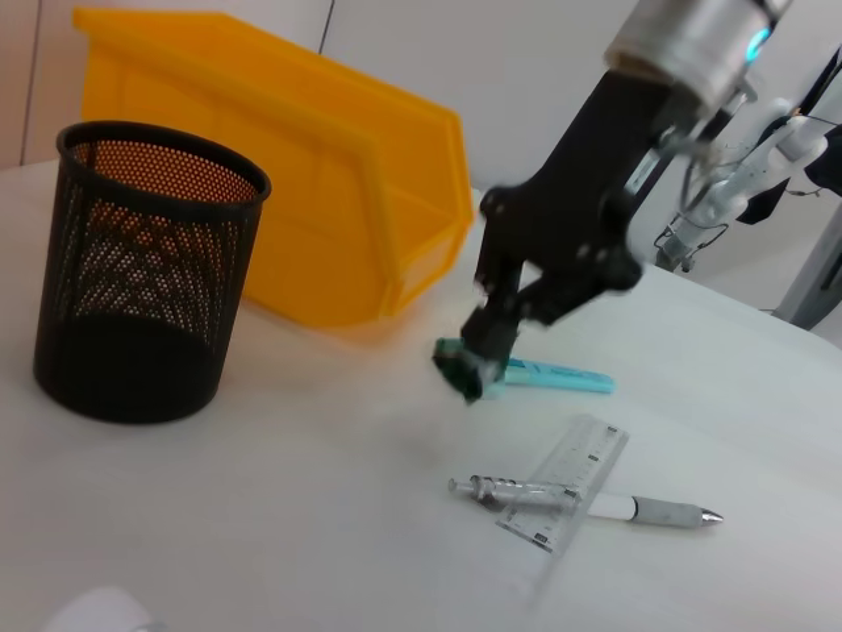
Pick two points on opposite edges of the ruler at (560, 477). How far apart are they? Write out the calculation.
True span ≈ 3.0 cm
Edges: (540, 465), (593, 498)
Span in pixels = √((593 - 540)² + (498 - 465)²) = 62 px
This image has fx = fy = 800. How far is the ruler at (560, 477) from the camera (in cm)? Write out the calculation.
Distance = focal length × true span / span in pixels = 800 × 3.0 / 62 = 38.7 cm
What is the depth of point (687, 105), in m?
0.334
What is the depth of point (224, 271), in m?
0.324
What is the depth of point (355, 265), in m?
0.419
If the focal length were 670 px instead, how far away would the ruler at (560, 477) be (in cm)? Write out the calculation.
Distance = focal length × true span / span in pixels = 670 × 3.0 / 62 = 32.4 cm
